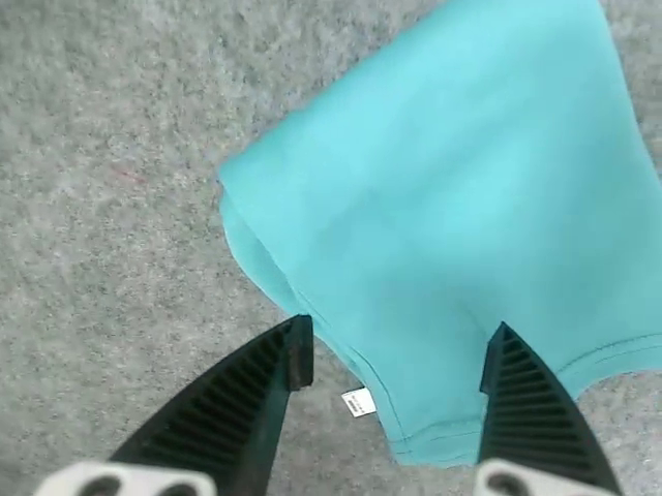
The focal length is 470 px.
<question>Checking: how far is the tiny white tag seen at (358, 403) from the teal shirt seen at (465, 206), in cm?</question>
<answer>11.4cm</answer>
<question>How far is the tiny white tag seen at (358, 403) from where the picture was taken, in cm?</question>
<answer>23.1cm</answer>
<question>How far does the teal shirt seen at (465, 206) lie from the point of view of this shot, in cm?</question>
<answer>17.7cm</answer>
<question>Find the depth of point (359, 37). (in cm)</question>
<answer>16.5cm</answer>
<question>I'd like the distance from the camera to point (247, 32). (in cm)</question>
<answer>16.2cm</answer>
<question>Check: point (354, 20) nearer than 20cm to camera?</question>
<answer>yes</answer>
